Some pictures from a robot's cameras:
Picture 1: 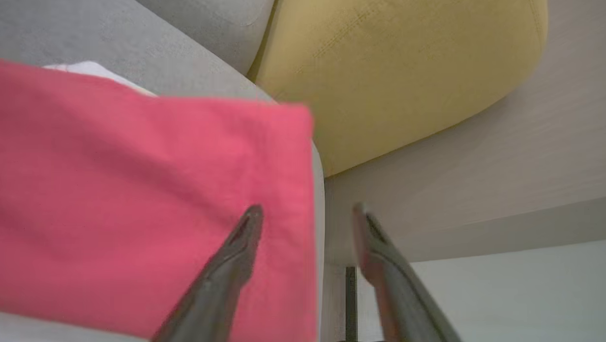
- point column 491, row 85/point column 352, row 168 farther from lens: point column 352, row 168
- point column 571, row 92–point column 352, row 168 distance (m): 0.410
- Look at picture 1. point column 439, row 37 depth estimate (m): 0.325
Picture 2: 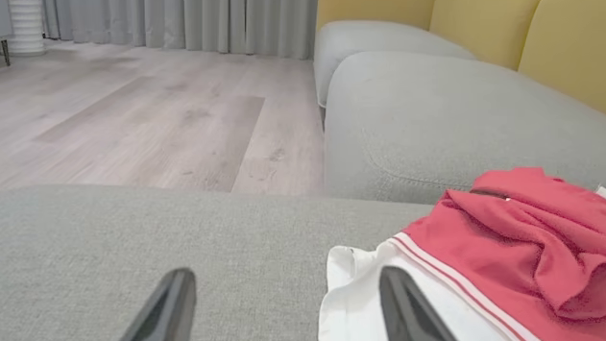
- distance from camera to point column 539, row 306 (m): 0.264
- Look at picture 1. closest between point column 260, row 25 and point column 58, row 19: point column 58, row 19
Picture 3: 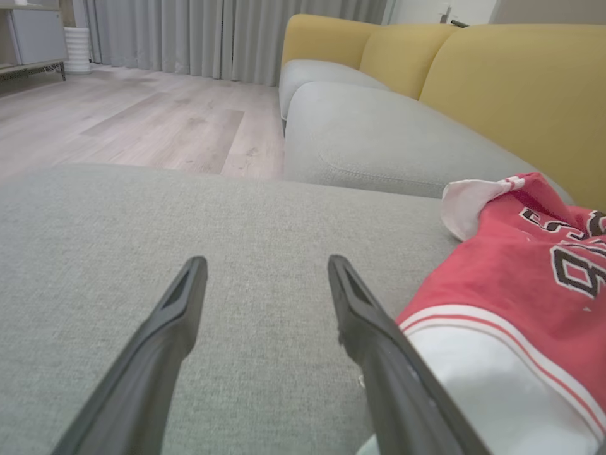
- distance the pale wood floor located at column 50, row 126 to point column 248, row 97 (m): 1.598
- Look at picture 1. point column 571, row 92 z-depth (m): 0.361
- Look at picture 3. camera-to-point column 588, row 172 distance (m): 0.722
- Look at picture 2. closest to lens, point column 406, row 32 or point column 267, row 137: point column 267, row 137
